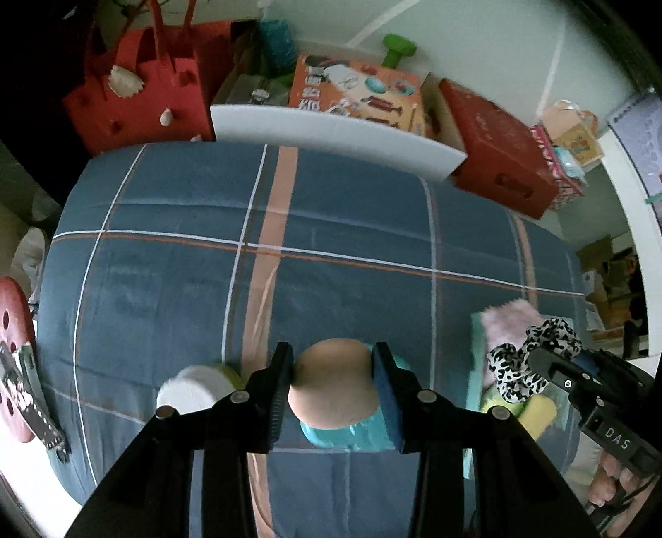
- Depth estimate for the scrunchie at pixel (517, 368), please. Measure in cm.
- 13.3 cm.
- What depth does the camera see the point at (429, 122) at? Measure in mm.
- 421 mm.
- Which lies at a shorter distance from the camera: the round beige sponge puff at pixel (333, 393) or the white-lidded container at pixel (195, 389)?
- The round beige sponge puff.
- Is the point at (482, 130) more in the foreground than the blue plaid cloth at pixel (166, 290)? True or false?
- False.
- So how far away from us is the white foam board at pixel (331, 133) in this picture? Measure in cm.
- 31.8 cm.
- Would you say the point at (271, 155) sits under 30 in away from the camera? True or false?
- True.
